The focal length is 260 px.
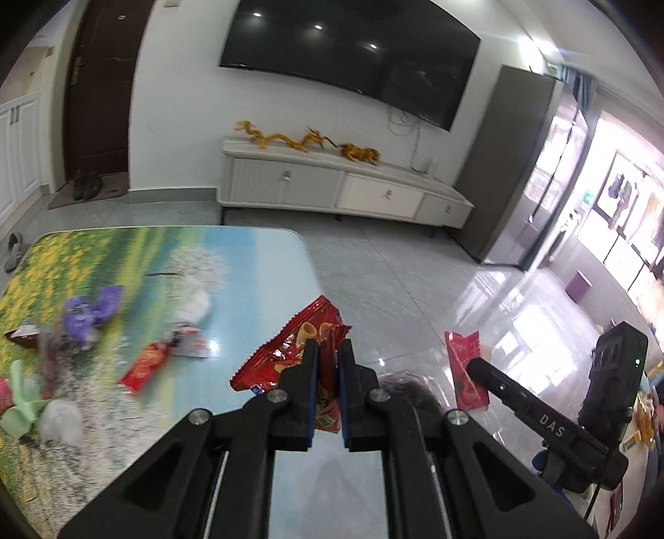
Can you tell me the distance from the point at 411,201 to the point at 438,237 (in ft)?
1.870

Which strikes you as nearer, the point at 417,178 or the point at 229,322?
the point at 229,322

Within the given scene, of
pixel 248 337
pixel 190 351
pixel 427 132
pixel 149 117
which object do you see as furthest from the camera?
pixel 427 132

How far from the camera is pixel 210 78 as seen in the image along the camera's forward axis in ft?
2.979

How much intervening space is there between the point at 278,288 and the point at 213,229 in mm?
178

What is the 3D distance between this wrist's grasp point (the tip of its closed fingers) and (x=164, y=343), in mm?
188

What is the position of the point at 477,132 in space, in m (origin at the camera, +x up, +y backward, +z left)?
(1.253, -1.619, -1.266)

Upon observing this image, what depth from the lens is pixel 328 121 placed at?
130.5cm

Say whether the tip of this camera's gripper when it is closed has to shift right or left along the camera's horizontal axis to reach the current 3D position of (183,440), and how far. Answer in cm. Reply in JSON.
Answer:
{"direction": "left", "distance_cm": 3.8}

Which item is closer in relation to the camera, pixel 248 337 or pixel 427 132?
pixel 248 337

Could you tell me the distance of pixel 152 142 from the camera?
102.1cm

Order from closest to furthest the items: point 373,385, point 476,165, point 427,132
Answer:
point 373,385 < point 427,132 < point 476,165

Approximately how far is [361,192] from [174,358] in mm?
1366

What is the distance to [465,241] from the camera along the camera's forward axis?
190.9 cm

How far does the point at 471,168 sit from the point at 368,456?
7.337 ft

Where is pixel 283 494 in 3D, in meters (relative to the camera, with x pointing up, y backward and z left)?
(-0.186, -0.159, 0.039)

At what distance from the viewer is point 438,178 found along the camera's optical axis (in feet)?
6.108

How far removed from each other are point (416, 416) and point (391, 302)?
1.122 metres

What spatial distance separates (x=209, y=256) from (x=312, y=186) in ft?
3.371

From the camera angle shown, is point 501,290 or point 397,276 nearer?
point 397,276

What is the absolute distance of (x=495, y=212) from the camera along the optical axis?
1.616m

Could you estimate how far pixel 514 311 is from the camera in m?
1.461

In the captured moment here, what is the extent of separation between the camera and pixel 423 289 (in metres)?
1.316

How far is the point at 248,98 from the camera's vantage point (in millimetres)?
1064

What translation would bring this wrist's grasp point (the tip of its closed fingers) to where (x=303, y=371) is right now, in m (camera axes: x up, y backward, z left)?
(0.002, 0.043, 0.009)

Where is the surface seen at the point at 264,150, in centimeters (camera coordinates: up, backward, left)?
(62.9, -110.3, 31.0)

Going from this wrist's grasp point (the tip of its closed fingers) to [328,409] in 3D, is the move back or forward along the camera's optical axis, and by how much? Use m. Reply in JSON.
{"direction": "back", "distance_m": 0.022}
